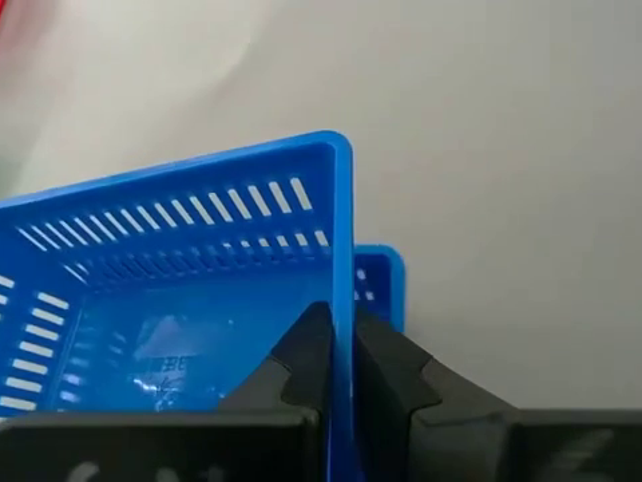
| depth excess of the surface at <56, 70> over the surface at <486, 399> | 0.317 meters |
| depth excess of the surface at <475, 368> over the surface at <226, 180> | 0.076 meters |
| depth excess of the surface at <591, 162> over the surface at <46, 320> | 0.056 meters |
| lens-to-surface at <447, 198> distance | 0.246 meters |
